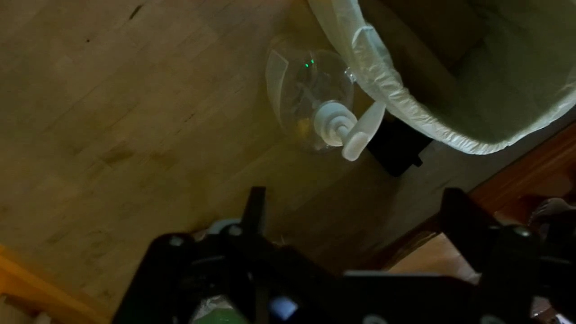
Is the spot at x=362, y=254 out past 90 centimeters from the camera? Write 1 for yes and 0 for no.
0
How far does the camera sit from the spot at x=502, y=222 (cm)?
about 49.0 centimeters
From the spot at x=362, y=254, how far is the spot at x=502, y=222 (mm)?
about 241 millimeters
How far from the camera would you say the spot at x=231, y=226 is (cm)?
about 11.7 centimeters
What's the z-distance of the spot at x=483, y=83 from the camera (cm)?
about 35.0 centimeters
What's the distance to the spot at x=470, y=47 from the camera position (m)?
about 0.368 meters
